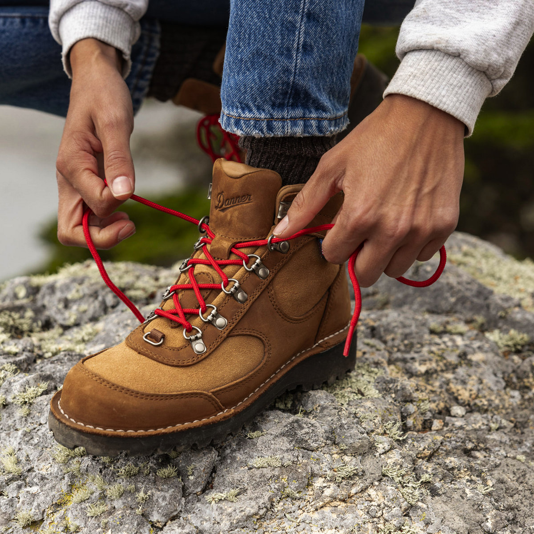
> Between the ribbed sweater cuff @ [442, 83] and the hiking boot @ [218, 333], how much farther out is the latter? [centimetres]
8.3
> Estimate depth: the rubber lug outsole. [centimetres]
61.8
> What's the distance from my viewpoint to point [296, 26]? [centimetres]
57.8
